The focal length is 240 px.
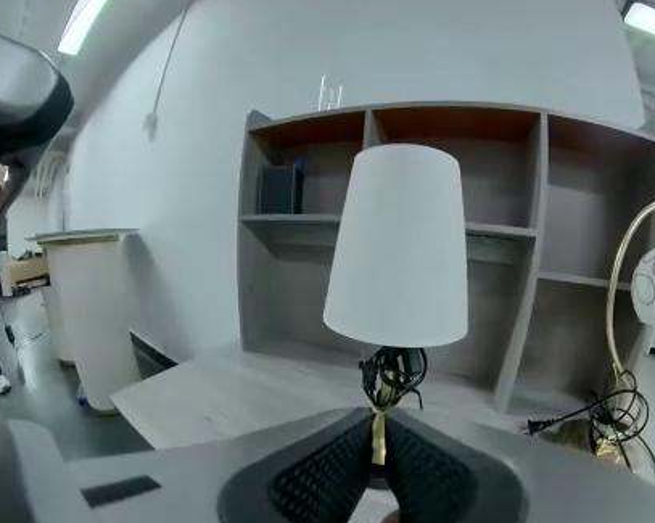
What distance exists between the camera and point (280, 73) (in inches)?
26.40

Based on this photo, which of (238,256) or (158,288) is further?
(158,288)

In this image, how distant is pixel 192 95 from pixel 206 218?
57.0 centimetres

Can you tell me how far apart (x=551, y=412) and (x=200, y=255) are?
1.106 meters

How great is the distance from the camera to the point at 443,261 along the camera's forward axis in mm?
176

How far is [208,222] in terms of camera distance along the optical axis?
84.8 centimetres

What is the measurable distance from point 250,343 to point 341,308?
47.3 centimetres

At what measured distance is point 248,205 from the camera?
1.845 feet

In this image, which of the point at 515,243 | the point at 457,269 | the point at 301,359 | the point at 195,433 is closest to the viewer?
the point at 457,269

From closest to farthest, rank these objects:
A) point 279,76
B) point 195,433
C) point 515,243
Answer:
1. point 195,433
2. point 515,243
3. point 279,76

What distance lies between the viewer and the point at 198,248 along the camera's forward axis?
88.6 centimetres

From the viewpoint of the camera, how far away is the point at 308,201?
2.011 ft

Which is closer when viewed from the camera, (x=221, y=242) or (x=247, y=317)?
(x=247, y=317)

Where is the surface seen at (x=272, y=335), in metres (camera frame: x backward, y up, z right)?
(-0.666, -0.204, -0.157)

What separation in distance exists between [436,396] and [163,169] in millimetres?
1324

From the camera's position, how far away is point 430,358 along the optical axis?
48.0 centimetres

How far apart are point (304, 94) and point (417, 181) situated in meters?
0.618

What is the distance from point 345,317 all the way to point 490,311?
0.388m

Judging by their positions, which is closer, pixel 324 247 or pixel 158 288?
pixel 324 247

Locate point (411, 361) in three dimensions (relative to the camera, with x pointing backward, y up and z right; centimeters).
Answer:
(-23.1, -10.5, 8.6)

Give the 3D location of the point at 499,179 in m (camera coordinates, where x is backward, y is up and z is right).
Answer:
(-0.400, 0.174, 0.332)

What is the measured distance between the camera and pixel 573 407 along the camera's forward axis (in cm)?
26.7

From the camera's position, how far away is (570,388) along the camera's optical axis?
316mm
